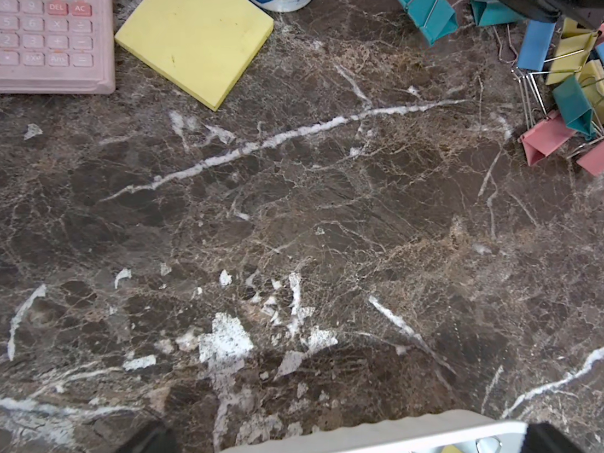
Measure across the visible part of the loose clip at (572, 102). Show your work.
Actual size ≈ 5.3 cm
Edges: (562, 82), (590, 138)
Apparent size = √((590 - 562)² + (138 - 82)²) = 63 px
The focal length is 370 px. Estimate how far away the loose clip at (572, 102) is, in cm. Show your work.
Distance from the camera = focal length × actual size / apparent size = 370 × 5.3 / 63 = 31.1 cm
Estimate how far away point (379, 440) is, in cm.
20.1
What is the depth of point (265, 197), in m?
0.26
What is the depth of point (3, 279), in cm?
21.6
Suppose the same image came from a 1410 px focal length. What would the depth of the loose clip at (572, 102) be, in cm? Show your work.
Distance from the camera = focal length × actual size / apparent size = 1410 × 5.3 / 63 = 118.6 cm
